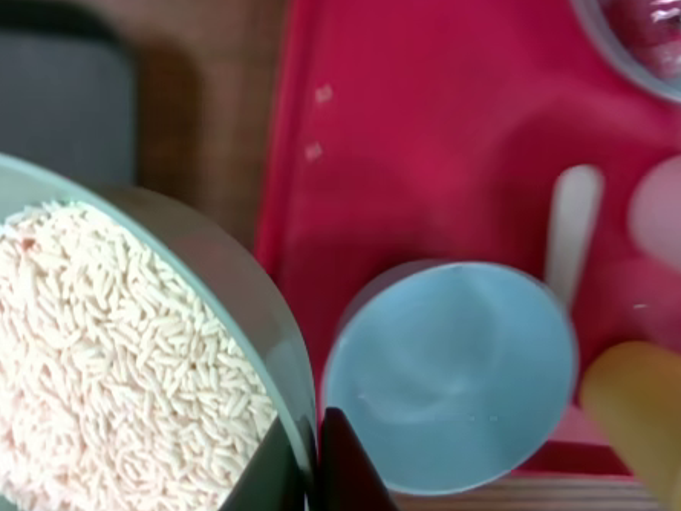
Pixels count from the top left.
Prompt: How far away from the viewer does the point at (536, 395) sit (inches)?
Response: About 10.2 inches.

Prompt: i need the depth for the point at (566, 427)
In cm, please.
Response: About 30.8 centimetres.

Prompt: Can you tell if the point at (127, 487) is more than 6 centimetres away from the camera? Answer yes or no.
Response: Yes.

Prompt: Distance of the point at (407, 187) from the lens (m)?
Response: About 0.248 metres.

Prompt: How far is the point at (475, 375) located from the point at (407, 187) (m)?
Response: About 0.116 metres.

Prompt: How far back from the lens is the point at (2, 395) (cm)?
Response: About 11.6 centimetres.

